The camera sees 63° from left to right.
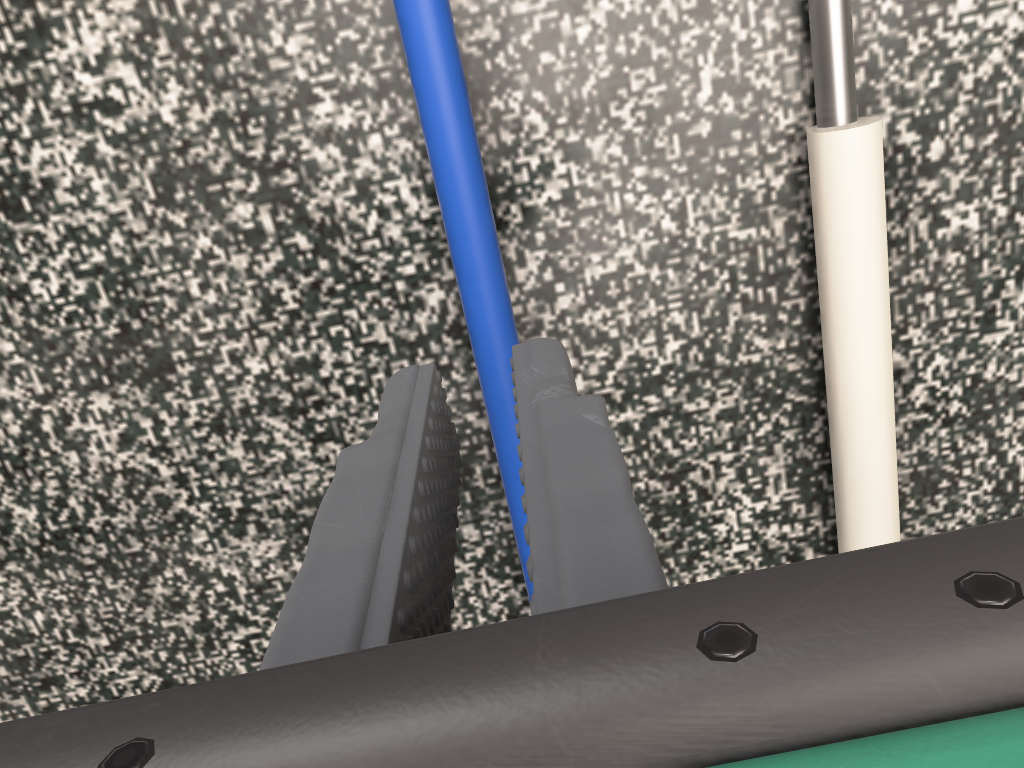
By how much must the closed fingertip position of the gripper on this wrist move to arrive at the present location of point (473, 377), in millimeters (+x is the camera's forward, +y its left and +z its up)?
(105, 8, 6)

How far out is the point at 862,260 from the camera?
0.258m

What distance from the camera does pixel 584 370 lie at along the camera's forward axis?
0.956ft

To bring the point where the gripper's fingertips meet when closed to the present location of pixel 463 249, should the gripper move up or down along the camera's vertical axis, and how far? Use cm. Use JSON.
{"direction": "up", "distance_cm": 4.6}

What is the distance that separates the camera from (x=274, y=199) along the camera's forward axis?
0.875 ft

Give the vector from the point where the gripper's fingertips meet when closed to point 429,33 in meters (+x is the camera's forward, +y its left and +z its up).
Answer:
(0.051, 0.017, 0.103)

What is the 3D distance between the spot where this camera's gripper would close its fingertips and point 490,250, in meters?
0.088

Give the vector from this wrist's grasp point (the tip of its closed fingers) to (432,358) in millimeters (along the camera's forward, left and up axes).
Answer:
(102, 22, 13)

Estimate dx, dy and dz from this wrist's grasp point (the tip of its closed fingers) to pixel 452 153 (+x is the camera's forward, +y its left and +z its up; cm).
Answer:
(6.3, 1.2, 7.3)

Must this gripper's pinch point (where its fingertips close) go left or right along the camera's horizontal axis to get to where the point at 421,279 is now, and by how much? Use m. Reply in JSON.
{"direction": "left", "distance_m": 0.024}

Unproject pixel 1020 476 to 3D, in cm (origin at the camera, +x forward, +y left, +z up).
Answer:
(31.2, -19.1, -3.5)

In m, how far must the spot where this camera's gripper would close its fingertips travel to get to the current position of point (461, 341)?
0.103

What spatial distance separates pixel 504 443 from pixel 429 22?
0.134 m

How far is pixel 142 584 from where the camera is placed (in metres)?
0.318

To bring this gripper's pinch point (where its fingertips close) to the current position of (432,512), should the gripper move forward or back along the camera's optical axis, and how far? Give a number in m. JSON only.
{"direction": "back", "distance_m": 0.050}

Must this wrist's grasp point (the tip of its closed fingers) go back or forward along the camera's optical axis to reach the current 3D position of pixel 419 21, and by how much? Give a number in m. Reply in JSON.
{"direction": "forward", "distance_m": 0.049}

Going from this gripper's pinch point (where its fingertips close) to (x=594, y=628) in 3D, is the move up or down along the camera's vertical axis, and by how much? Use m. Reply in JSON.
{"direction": "down", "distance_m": 0.017}

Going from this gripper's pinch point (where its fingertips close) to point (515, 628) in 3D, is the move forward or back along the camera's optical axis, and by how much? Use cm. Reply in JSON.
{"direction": "back", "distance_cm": 11.2}
